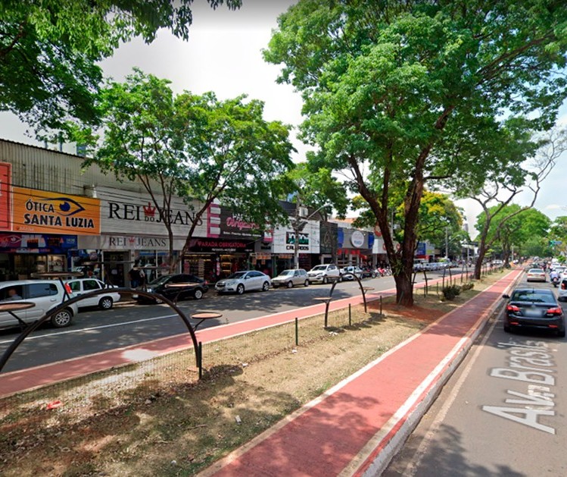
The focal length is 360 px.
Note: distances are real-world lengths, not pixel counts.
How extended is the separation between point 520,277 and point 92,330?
47421mm

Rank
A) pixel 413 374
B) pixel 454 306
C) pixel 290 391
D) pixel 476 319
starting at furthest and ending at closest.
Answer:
pixel 454 306 → pixel 476 319 → pixel 413 374 → pixel 290 391

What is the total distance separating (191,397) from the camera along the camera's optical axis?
571 centimetres

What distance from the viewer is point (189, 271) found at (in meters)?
26.8

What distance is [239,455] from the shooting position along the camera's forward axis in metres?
4.08

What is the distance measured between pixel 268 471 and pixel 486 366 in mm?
6495

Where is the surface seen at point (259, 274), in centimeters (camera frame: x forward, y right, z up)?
(2511, -170, -250)

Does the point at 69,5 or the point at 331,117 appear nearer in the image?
the point at 69,5

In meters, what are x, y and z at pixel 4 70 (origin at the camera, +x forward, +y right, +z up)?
(11.69, -9.10, 5.47)

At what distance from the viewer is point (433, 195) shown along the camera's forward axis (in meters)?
33.6

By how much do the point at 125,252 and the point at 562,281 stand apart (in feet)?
85.6

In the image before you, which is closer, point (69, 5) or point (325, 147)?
point (69, 5)

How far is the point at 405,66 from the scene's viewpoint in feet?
35.5

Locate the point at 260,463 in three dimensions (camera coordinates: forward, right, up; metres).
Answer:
(3.93, -0.25, -2.47)

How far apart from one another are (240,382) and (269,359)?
1.55 meters

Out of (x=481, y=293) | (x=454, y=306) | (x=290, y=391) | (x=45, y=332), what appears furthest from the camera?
(x=481, y=293)

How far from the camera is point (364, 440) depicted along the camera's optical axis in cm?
455

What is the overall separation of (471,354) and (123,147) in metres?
17.5

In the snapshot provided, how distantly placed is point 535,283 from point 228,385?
36889 millimetres

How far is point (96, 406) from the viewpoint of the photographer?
5324 millimetres

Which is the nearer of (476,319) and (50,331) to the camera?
(50,331)

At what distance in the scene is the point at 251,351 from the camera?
8.52m

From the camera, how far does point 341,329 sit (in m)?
11.1
